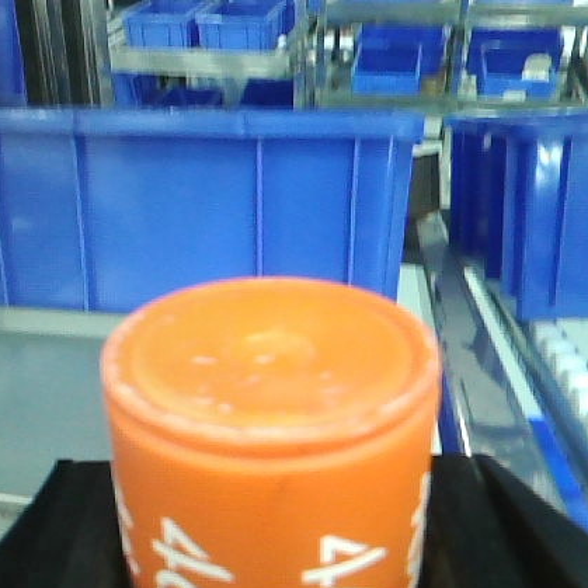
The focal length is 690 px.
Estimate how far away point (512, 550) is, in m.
0.086
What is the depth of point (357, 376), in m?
0.083
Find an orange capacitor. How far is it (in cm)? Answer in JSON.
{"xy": [271, 463], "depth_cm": 7.3}
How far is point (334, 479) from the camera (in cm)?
7.4
